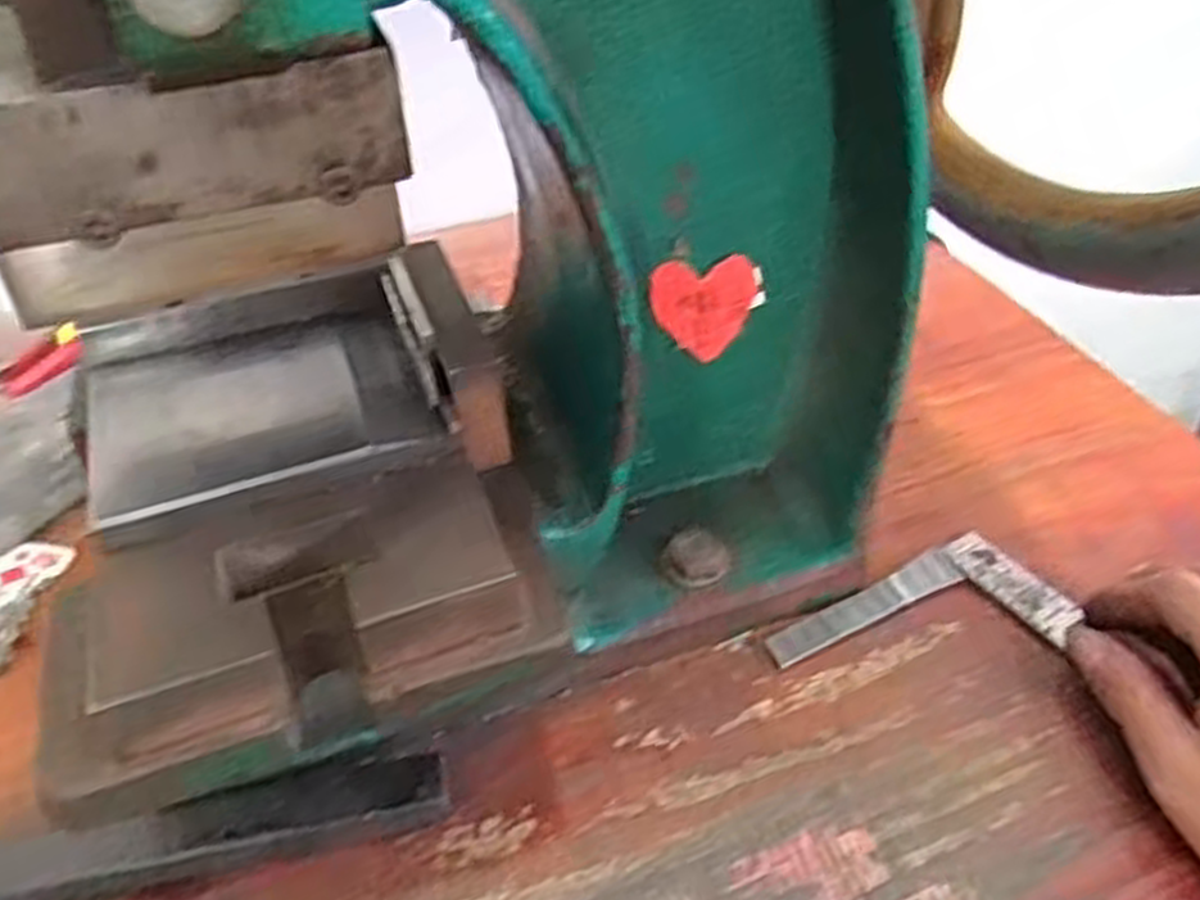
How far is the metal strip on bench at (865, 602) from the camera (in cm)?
38.1
